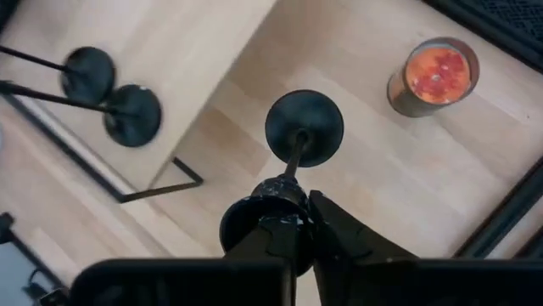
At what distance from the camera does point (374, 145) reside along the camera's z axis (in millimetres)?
401

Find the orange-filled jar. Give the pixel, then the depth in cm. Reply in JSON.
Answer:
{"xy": [433, 75], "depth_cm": 30.8}

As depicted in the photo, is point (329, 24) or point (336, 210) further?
point (329, 24)

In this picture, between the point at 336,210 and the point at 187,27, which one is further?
the point at 187,27

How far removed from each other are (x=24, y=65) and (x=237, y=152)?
1.511 ft

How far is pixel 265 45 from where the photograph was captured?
0.435 m

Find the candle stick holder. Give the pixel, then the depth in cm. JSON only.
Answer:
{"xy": [303, 127], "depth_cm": 16.9}

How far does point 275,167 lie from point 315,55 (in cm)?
18.2

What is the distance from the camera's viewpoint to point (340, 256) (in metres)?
0.063

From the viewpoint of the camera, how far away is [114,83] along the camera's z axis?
31.2cm

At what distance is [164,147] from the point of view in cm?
30.2

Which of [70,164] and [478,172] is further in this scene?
[70,164]

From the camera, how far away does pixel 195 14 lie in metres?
0.298

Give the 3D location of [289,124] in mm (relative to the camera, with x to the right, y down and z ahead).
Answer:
(10, -19, 170)

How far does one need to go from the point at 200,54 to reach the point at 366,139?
0.838 ft

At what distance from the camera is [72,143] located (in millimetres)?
321

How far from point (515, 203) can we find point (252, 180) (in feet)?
1.181

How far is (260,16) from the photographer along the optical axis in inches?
11.19

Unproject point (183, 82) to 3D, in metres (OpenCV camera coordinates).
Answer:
(-0.098, -0.079, 0.299)
